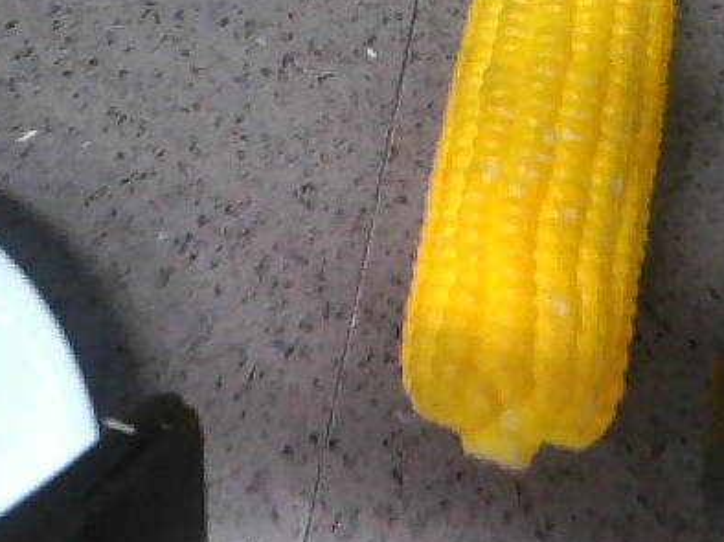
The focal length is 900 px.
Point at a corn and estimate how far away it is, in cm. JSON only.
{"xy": [535, 223], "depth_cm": 18.2}
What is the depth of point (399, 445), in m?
0.218
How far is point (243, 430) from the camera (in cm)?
22.0
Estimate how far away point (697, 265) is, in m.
0.225
